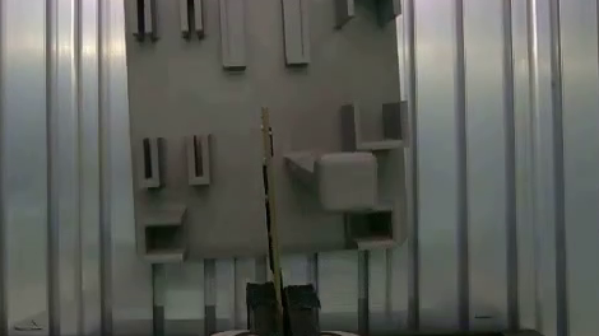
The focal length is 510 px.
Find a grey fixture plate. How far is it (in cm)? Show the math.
Location: (296, 42)
Edges: (131, 120), (402, 105)
Size in the image = sqrt((402 - 131)^2 + (120 - 105)^2) = 271 px
Real size ≈ 19.9 cm
Distance from the camera = focal length * real size / size in the image = 510 * 19.9 / 271 = 37.5 cm
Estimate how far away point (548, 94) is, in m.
0.398
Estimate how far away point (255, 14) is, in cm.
38.4
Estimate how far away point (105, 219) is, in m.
0.387
